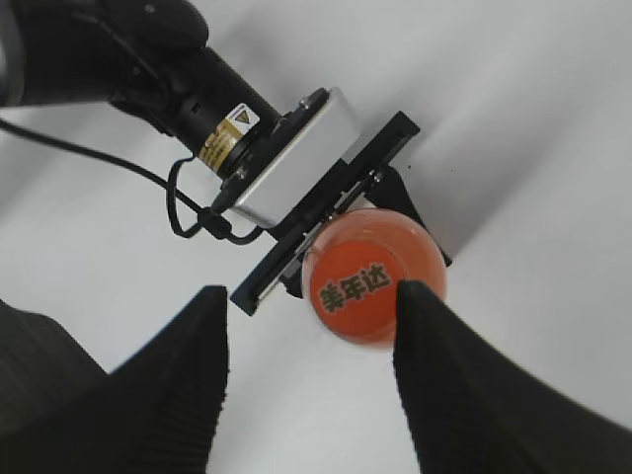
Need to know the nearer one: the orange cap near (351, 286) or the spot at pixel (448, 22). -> That's the orange cap near (351, 286).
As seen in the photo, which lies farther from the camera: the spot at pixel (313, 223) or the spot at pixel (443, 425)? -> The spot at pixel (313, 223) is further.
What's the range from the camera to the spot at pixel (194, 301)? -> Close to 10.5 cm.
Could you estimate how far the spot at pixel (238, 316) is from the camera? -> It's 45.6 cm away.
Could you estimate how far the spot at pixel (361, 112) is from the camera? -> The depth is 44.0 cm.
